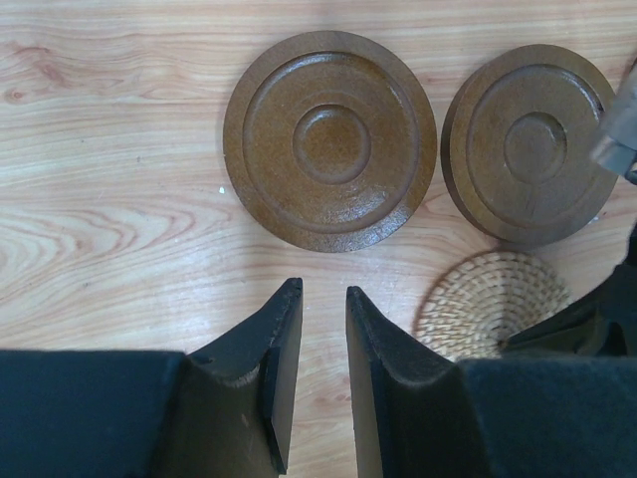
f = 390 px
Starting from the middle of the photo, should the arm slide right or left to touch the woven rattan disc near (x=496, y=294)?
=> right
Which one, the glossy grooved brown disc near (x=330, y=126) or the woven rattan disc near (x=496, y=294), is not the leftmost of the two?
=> the woven rattan disc
